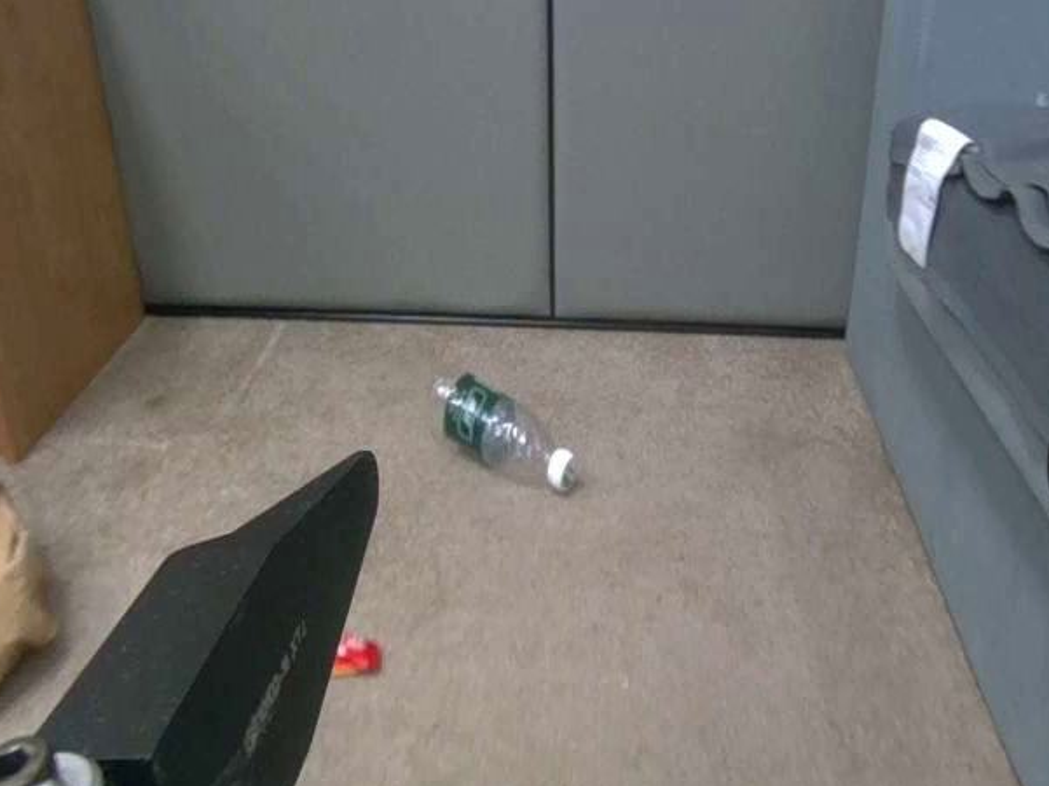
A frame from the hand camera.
1. Along its longest axis, how long is the green bottle at pixel 505,432? Report lengths in centimetres.
It comes to about 18.1 cm.
